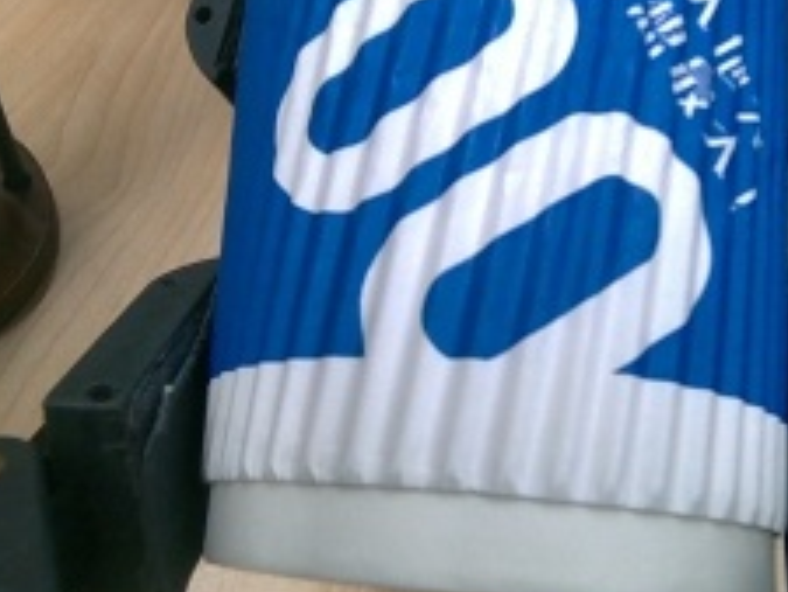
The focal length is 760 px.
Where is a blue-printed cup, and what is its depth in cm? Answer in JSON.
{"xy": [495, 432], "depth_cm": 5.8}
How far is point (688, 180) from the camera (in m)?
0.064
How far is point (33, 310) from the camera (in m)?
0.223
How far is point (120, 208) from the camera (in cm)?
25.1
